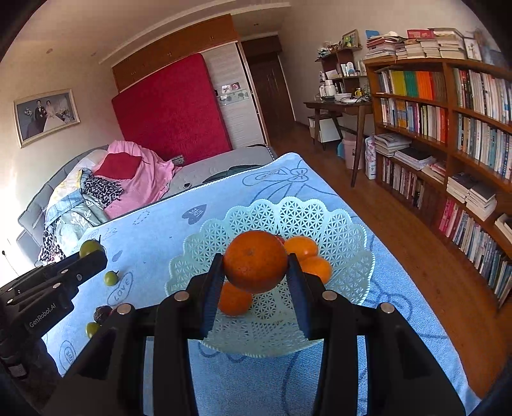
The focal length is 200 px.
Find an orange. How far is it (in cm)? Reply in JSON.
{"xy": [255, 257], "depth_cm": 10.3}
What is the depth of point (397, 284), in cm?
16.4
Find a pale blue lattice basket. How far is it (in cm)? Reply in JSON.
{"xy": [267, 331], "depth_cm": 16.3}
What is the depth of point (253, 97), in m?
2.959
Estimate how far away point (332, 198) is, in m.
0.331
